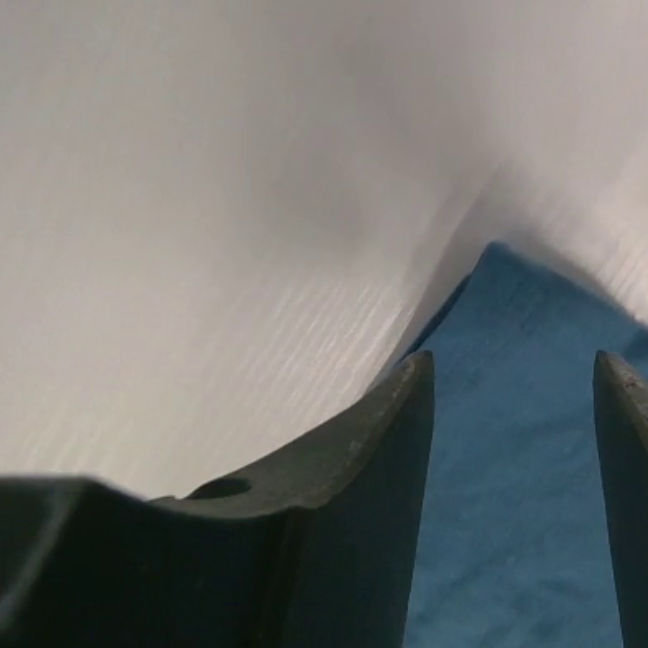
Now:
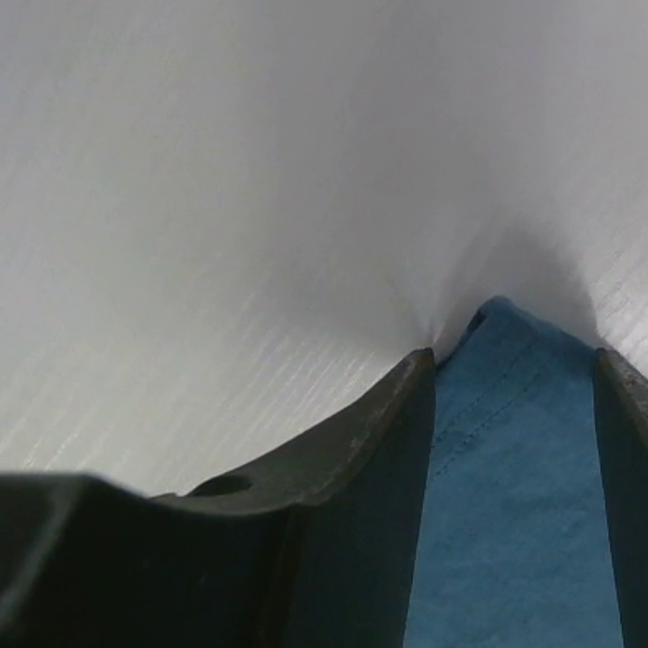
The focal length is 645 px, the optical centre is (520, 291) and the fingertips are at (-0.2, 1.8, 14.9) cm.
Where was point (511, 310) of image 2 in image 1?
[506, 254]
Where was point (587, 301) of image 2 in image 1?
[568, 234]
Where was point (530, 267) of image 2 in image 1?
[515, 205]
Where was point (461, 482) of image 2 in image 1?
[469, 414]
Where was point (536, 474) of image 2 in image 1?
[537, 401]
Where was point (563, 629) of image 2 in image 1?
[574, 546]
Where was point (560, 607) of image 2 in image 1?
[569, 525]
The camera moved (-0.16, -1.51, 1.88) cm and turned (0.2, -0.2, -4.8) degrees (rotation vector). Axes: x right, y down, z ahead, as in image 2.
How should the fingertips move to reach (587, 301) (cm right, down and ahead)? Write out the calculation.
Same point in image 1: (568, 234)
Lens distortion: small
Without the rotation = (568, 234) rotated by (-0.2, 0.2, 4.8) degrees = (575, 241)
Shift in y = 241 - 301 = -60 px
Pixels from centre = 241 - 291 = -50 px
Depth = (focal length * move down - pixels from centre * move ahead) / shift = (645 * (-1.51) - (-50) * 1.88) / (-60) = (-973.95 - (-94)) / (-60) = -879.95 / (-60) = 14.7 cm
Right of the camera = (x - centre x) * depth / focal length = (587 - 520) * 14.7 / 645 = 1.5 cm
Down from the camera = (y - centre y) * depth / focal length = (301 - 291) * 14.7 / 645 = 0.2 cm
Offset = (right, down, depth) - fingertips = (1.5, 0.2, 14.7) - (-0.2, 1.8, 14.9) = (1.7, -1.6, -0.2) cm
Between the fingers? maybe
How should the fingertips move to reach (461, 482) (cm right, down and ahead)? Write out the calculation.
Same point in image 1: (469, 414)
Lens distortion: small
Without the rotation = (469, 414) rotated by (-0.2, 0.2, 4.8) degrees = (461, 412)
Shift in y = 412 - 482 = -70 px
Pixels from centre = 412 - 291 = 121 px
Depth = (focal length * move down - pixels from centre * move ahead) / shift = (645 * (-1.51) - 121 * 1.88) / (-70) = (-973.95 - 227.48) / (-70) = -1201.43 / (-70) = 17.2 cm
Right of the camera = (x - centre x) * depth / focal length = (461 - 520) * 17.2 / 645 = -1.6 cm
Down from the camera = (y - centre y) * depth / focal length = (482 - 291) * 17.2 / 645 = 5.1 cm
Offset = (right, down, depth) - fingertips = (-1.6, 5.1, 17.2) - (-0.2, 1.8, 14.9) = (-1.4, 3.3, 2.3) cm
Between the fingers? no
